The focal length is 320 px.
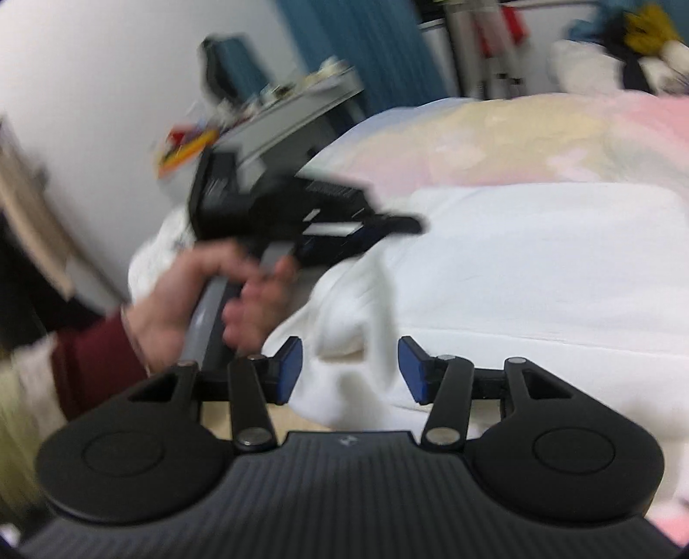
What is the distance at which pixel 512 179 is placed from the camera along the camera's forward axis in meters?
0.365

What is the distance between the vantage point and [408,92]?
172.2cm

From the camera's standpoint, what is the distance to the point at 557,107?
1.346ft

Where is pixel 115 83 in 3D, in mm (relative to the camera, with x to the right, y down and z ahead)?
(-1287, -1074, 1207)

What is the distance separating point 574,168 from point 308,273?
0.355 metres

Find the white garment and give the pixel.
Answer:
(540,266)

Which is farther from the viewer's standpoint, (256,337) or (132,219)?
(132,219)

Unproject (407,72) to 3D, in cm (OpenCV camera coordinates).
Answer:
(37.0, -124.1, 162.2)

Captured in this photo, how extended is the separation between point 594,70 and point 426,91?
1.139m

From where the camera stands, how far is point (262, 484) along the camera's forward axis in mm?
47

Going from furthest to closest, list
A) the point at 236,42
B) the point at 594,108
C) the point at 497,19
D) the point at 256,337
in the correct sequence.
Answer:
the point at 236,42 > the point at 497,19 > the point at 594,108 > the point at 256,337

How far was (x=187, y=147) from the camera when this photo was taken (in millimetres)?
1272

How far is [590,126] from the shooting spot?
0.340 m

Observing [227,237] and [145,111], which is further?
[145,111]

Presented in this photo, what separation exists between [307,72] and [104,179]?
5.153 ft

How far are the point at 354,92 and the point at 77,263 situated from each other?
6.510 feet

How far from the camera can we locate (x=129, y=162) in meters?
1.423

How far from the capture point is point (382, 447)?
5.7cm
